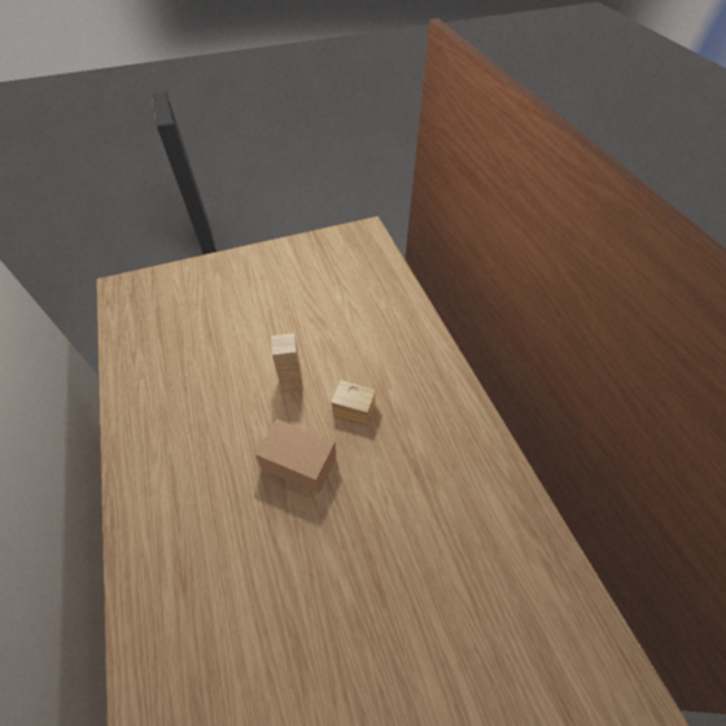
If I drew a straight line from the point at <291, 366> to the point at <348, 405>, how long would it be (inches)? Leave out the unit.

5.2

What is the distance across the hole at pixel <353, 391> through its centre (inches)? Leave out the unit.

0.9

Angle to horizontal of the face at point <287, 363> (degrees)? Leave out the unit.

90

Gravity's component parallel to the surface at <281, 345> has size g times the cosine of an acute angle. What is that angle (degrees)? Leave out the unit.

90

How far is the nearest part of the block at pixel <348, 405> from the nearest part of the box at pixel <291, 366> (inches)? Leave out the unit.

3.1

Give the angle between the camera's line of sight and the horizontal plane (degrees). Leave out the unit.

54

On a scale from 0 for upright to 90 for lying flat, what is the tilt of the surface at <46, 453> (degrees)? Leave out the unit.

0

